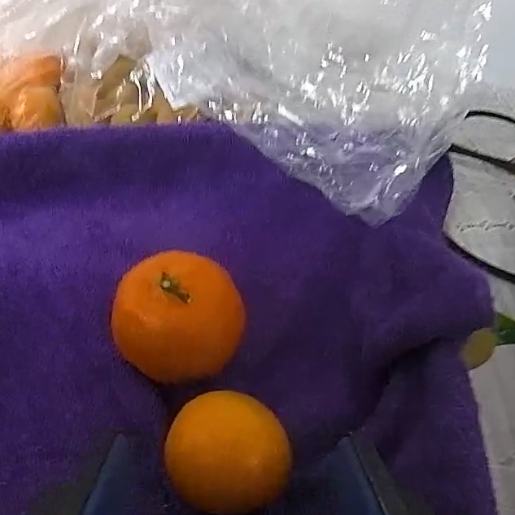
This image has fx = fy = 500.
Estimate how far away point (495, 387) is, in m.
0.17
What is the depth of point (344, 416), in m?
0.15
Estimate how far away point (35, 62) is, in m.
0.27
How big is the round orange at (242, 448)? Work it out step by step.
True span ≈ 3.4 cm
Edge pixels: (166, 471), (287, 435)
Apparent span = √((287 - 166)² + (471 - 435)²) = 126 px
